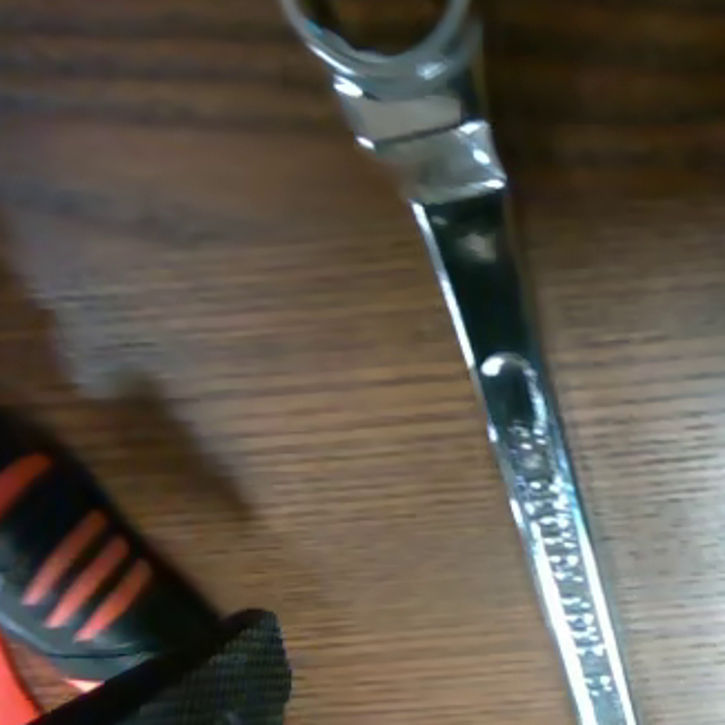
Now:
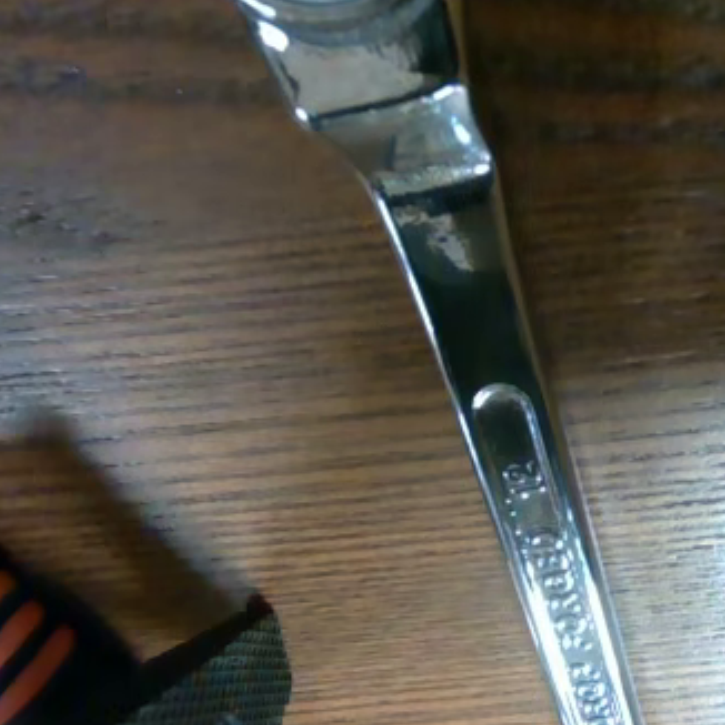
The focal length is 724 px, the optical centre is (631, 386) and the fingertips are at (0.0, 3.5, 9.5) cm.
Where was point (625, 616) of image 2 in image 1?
[611, 562]
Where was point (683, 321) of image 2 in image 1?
[655, 306]
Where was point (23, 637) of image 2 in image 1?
[112, 565]
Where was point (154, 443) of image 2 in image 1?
[228, 403]
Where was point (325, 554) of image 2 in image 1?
[360, 502]
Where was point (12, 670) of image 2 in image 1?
[103, 591]
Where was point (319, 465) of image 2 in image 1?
[359, 424]
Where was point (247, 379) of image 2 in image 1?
[306, 350]
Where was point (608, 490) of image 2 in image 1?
[595, 449]
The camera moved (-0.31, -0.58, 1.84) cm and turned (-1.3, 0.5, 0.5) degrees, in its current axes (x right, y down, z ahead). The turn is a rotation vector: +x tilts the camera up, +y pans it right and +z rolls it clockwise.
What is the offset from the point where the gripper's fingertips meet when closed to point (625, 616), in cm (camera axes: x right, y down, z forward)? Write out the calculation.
Same point in image 1: (611, 562)
Lens distortion: small
Without the rotation = (611, 562) rotated by (1.3, -0.5, -0.5) degrees = (606, 545)
Disparity in y = 545 - 616 = -71 px
Pixels from centre = 545 - 386 = 159 px
Depth = (focal length × move down - pixels from centre × move ahead) / disparity = (724 × (-0.58) - 159 × 1.84) / (-71) = (-419.92 - 292.56) / (-71) = -712.48 / (-71) = 10.0 cm
Right of the camera = (x - centre x) × depth / focal length = (625 - 631) × 10.0 / 724 = -0.1 cm
Down from the camera = (y - centre y) × depth / focal length = (616 - 386) × 10.0 / 724 = 3.2 cm
Offset = (right, down, depth) - fingertips = (-0.1, 3.2, 10.0) - (0.0, 3.5, 9.5) = (-0.1, -0.3, 0.5) cm
Would the fingertips close on that exact spot? maybe
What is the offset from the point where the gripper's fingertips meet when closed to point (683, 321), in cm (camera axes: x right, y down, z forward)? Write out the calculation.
Same point in image 1: (655, 306)
Lens distortion: small
Without the rotation = (655, 306) rotated by (1.3, -0.5, -0.5) degrees = (648, 289)
Disparity in x = 648 - 683 = -35 px
Pixels from centre = 648 - 631 = 17 px
Depth = (focal length × move right - pixels from centre × move ahead) / disparity = (724 × (-0.31) - 17 × 1.84) / (-35) = (-224.44 - 31.28) / (-35) = -255.72 / (-35) = 7.3 cm
Right of the camera = (x - centre x) × depth / focal length = (683 - 631) × 7.3 / 724 = 0.5 cm
Down from the camera = (y - centre y) × depth / focal length = (321 - 386) × 7.3 / 724 = -0.7 cm
Offset = (right, down, depth) - fingertips = (0.5, -0.7, 7.3) - (0.0, 3.5, 9.5) = (0.5, -4.2, -2.2) cm
Would the fingertips close on that exact spot? no
